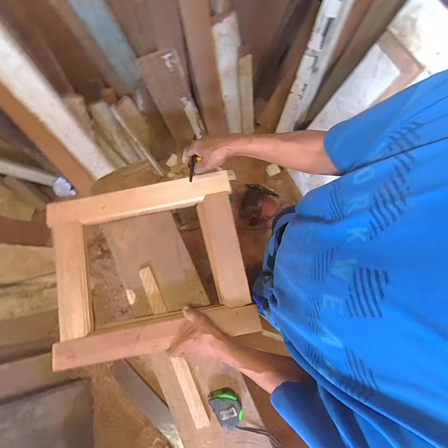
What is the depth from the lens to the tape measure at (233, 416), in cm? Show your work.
Edge pixels: (222, 387), (274, 447)
Physical span across the line of sight ≈ 19.6 cm
Span in pixels = sqrt((274 - 222)^2 + (447 - 387)^2) = 79 px
Focal length ≈ 250 px
Depth = focal length * physical span / span in pixels = 250 * 19.6 / 79 = 62.0 cm
